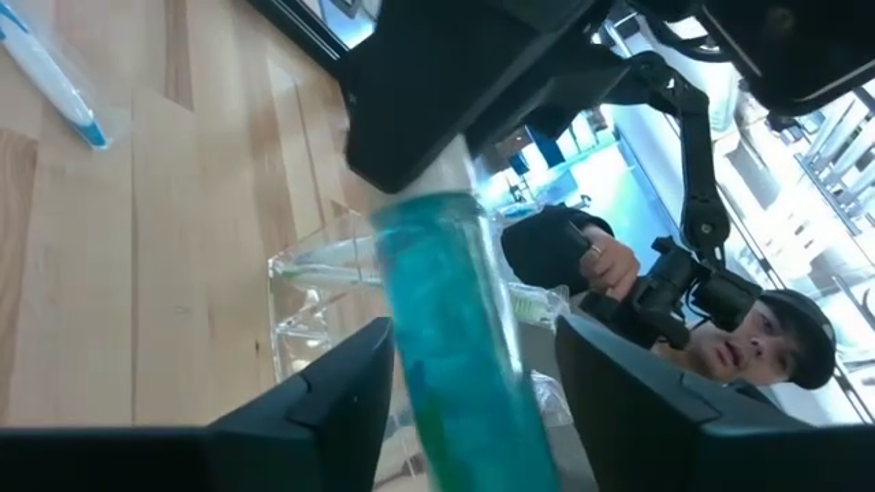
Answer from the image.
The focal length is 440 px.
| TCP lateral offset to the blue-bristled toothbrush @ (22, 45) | Left by 22.3 centimetres. |
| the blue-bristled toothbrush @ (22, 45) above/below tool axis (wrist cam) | Up by 7.7 centimetres. |
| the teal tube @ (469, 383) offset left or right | Left by 0.5 centimetres. |
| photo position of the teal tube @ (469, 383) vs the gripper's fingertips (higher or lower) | Lower. |
